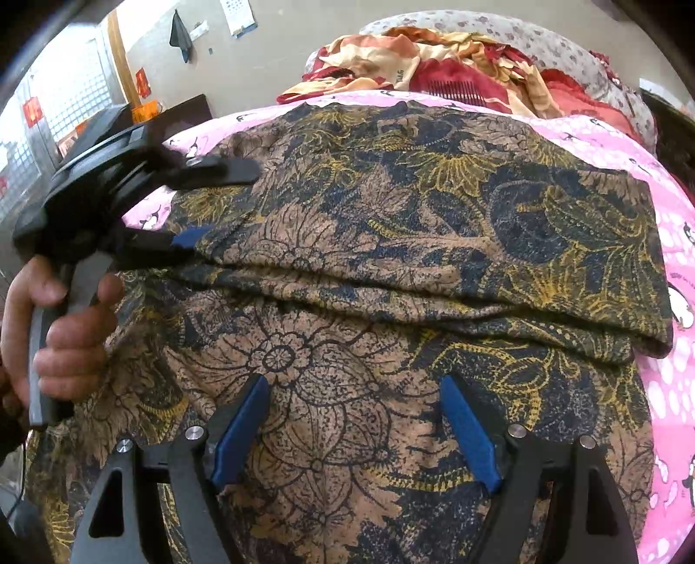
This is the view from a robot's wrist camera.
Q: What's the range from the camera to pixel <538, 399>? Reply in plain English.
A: The distance from the camera to pixel <538, 399> is 0.086 m.
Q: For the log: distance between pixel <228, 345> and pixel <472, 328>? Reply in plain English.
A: A straight line from pixel <228, 345> to pixel <472, 328> would be 0.126 m long.
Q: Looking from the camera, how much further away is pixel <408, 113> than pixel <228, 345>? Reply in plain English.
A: Subtracting the depth of pixel <228, 345> from that of pixel <408, 113> gives 0.081 m.
